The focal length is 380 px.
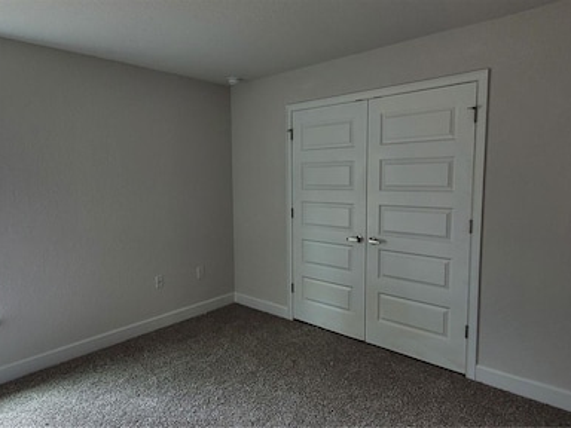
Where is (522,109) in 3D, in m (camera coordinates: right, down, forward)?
(1.42, -0.64, 2.48)

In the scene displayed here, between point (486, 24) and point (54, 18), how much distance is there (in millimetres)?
2639

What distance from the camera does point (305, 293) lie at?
3657mm

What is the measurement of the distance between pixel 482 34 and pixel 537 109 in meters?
0.58

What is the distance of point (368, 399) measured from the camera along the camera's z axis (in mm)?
2482

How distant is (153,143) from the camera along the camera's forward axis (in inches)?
131

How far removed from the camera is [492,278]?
2.67 metres

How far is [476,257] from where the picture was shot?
106 inches

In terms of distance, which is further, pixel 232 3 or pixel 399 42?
pixel 399 42

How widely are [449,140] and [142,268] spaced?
266 centimetres

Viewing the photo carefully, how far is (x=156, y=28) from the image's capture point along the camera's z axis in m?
2.35

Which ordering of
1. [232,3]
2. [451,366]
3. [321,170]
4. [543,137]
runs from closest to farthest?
[232,3]
[543,137]
[451,366]
[321,170]

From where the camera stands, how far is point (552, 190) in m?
2.43

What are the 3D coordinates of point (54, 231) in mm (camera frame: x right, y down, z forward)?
(-1737, 127, 2713)

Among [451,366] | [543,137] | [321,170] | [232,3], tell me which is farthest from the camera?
[321,170]

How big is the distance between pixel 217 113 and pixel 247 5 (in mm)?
1863

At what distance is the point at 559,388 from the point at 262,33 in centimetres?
287

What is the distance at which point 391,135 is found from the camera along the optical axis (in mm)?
2979

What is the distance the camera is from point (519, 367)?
2.61 metres

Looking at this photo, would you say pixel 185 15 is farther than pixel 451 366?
No

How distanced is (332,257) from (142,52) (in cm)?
228

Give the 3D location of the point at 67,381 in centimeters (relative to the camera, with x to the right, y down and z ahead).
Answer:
(-152, 116, 253)
